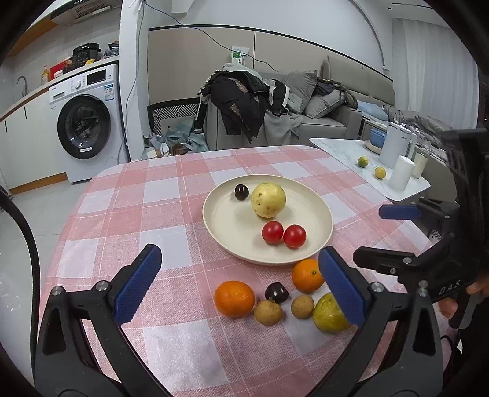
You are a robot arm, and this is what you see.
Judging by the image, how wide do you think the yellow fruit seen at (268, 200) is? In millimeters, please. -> around 51 mm
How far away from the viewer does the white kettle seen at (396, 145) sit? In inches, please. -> around 26.4 in
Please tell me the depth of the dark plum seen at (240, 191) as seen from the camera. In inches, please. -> around 12.5 in
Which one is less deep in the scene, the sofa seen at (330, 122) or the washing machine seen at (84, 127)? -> the washing machine
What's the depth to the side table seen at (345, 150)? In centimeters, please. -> around 85.0 cm
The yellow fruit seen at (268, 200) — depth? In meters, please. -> around 0.253 m
